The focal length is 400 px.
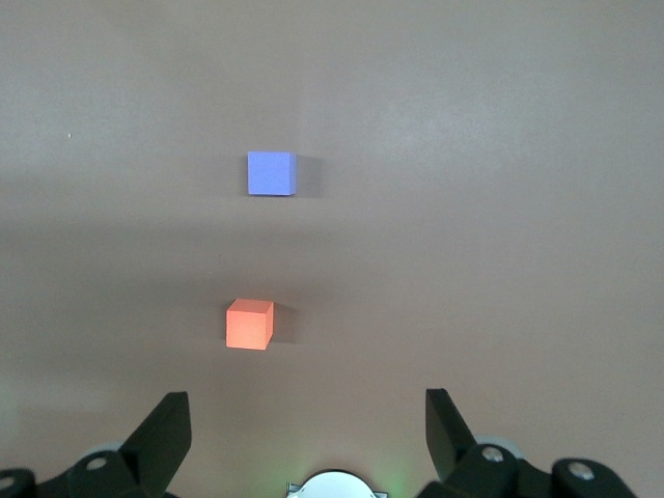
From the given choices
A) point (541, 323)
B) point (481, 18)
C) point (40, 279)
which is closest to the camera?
point (481, 18)

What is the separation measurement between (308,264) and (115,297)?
341 millimetres

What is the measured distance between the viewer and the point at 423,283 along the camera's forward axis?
643 mm

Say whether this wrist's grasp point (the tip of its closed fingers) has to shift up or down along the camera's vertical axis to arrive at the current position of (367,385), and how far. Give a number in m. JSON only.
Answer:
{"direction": "down", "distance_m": 0.171}

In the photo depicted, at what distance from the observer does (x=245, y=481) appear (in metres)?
0.74

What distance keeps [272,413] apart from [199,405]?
13.2cm

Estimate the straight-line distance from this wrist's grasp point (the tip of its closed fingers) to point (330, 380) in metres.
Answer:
0.55

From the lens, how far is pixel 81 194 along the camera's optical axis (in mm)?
652

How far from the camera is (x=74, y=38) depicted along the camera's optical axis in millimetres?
603

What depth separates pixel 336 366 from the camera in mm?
683

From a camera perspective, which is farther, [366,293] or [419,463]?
[419,463]

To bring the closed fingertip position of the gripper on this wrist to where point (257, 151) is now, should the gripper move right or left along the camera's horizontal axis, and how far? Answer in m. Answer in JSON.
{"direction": "left", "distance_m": 0.097}

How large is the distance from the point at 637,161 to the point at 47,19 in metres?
0.90

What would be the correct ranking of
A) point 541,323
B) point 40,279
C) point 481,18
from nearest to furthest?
1. point 481,18
2. point 541,323
3. point 40,279

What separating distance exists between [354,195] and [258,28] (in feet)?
0.92

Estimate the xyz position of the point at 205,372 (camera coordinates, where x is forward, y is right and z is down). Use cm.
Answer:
(70.3, -22.6, 21.5)

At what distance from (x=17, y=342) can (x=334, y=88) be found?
0.71 metres

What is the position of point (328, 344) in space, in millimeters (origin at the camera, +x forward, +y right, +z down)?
(676, -11, 159)

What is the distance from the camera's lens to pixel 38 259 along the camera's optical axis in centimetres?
68.1

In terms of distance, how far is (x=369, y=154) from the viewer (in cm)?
60.8

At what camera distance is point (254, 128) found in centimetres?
61.2

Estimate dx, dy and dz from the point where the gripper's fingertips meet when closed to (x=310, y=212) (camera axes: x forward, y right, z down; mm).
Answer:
(469, -27, -120)

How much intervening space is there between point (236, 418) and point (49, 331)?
36.7 centimetres

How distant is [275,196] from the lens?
63.2 centimetres

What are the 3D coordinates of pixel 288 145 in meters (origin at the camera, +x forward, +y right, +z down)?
(0.614, -0.070, -0.160)

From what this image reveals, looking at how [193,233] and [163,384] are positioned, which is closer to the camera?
[193,233]
